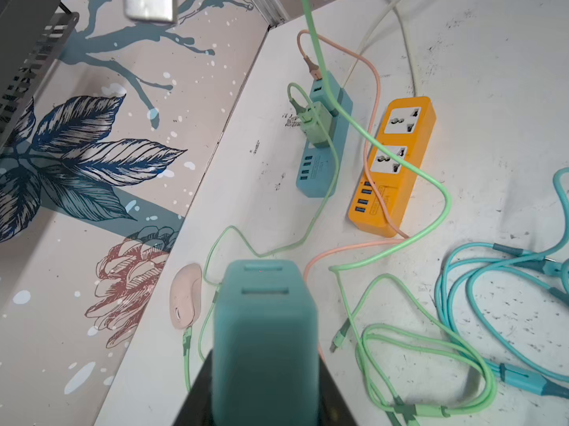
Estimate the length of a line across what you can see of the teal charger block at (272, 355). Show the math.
True size ≈ 2.6 cm
Endpoints: (212, 355), (318, 355)
Size in pixels = 318 - 212 = 106 px
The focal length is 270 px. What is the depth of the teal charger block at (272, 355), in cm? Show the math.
Depth = focal length × true size / size in pixels = 270 × 2.6 / 106 = 6.6 cm
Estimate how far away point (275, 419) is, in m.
0.064
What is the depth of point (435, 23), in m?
0.379
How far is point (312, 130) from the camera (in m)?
0.352
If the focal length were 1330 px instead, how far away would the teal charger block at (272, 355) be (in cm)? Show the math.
Depth = focal length × true size / size in pixels = 1330 × 2.6 / 106 = 32.6 cm
